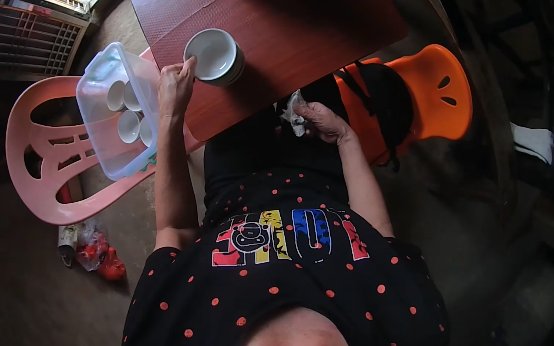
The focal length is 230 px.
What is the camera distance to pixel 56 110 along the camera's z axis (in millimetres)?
963

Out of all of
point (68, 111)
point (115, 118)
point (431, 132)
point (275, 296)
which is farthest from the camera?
point (68, 111)

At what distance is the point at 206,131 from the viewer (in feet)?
1.61

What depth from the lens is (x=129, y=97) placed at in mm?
513

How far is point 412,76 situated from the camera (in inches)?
22.83

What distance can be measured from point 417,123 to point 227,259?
703 mm

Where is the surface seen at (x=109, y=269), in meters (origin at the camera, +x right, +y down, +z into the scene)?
(-1.109, 0.709, 1.125)

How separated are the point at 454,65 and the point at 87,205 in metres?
1.05

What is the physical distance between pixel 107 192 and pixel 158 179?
0.30 m

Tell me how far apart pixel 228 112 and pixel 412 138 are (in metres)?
0.61

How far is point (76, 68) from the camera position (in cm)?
86.8

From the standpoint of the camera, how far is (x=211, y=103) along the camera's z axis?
1.531 ft

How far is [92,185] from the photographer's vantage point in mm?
1096

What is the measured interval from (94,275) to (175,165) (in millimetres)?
1513

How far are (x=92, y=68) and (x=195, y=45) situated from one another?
0.37 metres

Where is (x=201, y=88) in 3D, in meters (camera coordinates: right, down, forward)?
(-0.164, -0.184, 0.449)

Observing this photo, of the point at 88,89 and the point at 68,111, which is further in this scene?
the point at 68,111

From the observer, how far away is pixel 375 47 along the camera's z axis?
0.41m

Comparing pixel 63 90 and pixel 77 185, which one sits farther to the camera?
pixel 77 185

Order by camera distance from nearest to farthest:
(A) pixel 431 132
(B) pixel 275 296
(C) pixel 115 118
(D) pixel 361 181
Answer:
(B) pixel 275 296, (D) pixel 361 181, (C) pixel 115 118, (A) pixel 431 132

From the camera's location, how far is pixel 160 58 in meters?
0.45

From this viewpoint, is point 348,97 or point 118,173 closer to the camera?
point 118,173

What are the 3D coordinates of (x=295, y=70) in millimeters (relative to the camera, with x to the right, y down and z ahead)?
(42, -214, 444)
